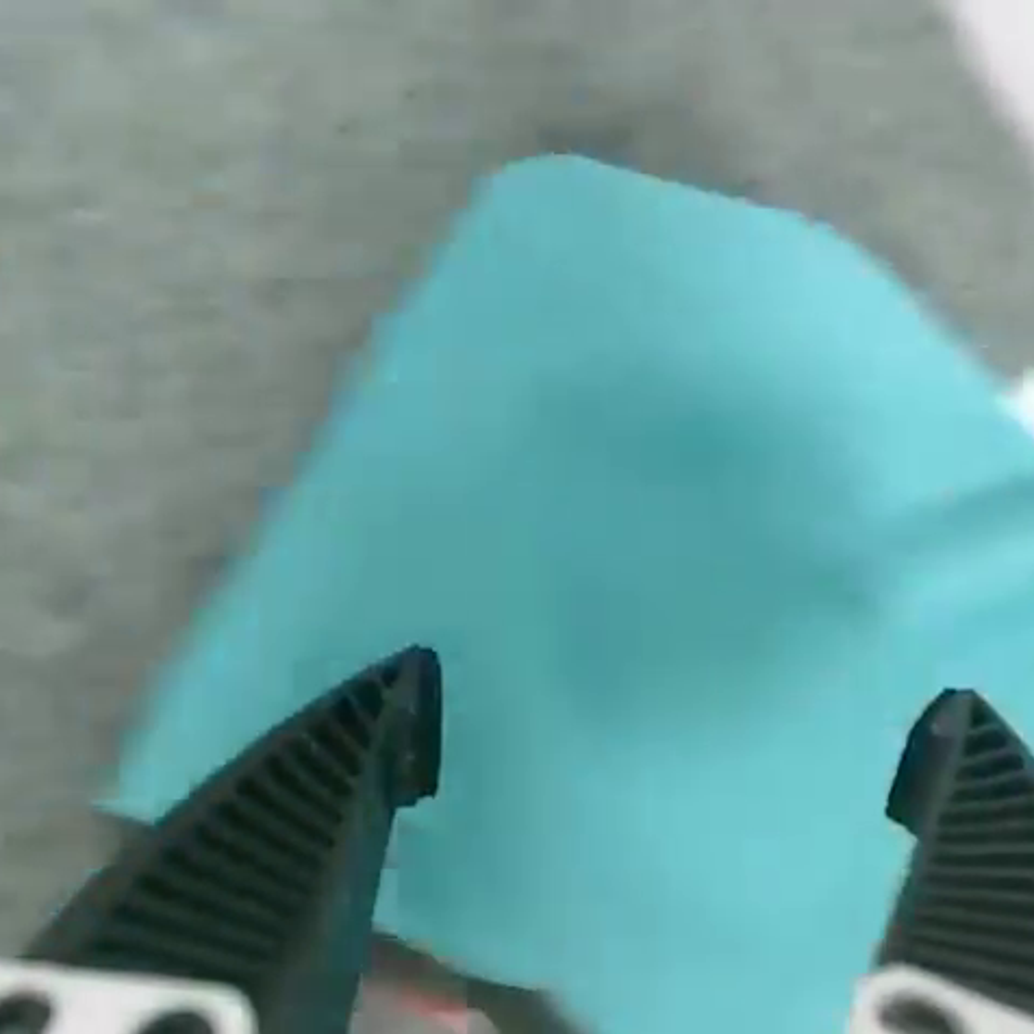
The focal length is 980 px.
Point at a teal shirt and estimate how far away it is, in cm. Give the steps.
Position in the image: (676, 457)
Endpoints: (556, 1001), (899, 283)
Apparent span = √((899 − 556)² + (1001 − 283)²) = 796 px
True span ≈ 23.5 cm
Distance from the camera = focal length × true span ÷ apparent span = 980 × 23.5 ÷ 796 = 28.9 cm
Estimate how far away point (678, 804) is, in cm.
27.1
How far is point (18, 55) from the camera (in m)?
0.269
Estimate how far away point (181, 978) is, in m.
0.077
